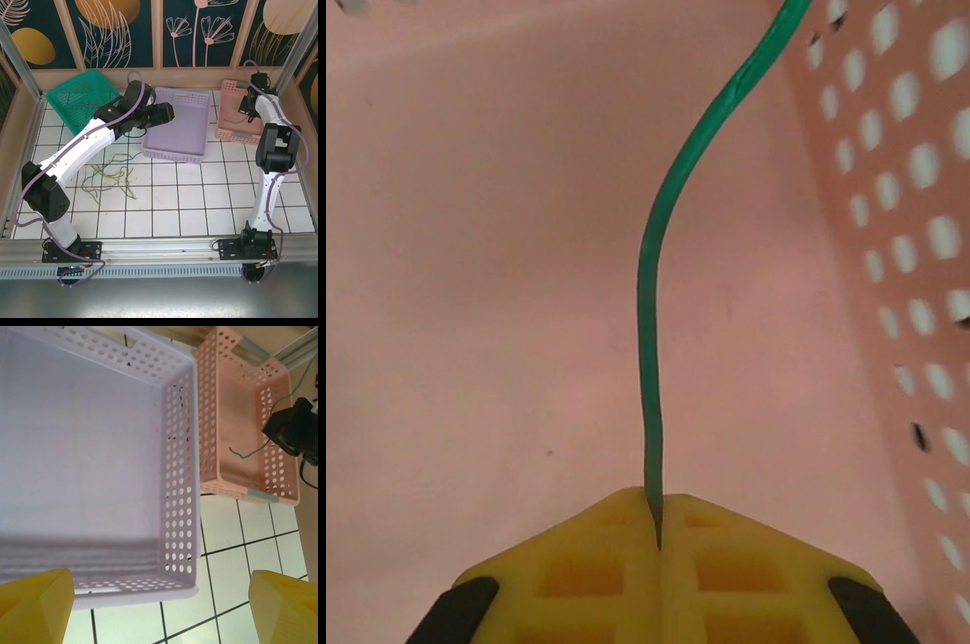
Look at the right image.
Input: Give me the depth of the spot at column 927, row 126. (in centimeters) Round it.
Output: 11 centimeters
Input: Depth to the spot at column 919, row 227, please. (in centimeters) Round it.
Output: 12 centimeters
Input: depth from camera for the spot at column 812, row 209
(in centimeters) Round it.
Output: 16 centimeters
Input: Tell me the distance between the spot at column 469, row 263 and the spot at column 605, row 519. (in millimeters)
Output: 103 millimeters
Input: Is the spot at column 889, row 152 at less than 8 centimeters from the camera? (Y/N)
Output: N
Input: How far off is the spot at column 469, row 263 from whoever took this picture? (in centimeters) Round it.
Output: 16 centimeters
